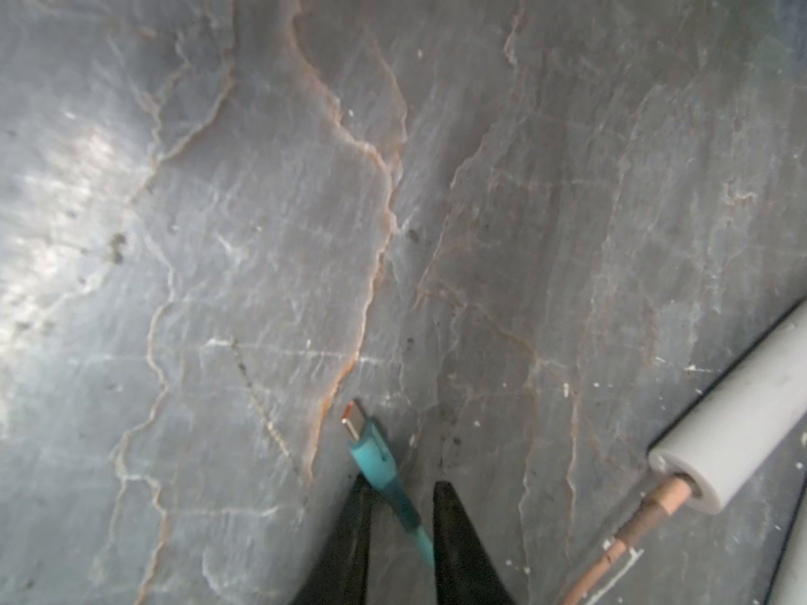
Operator: From where the fingers are now, what move reaches the teal plug? Give all three directions.
Robot: left 1.0 cm, up 1.9 cm, back 0.1 cm
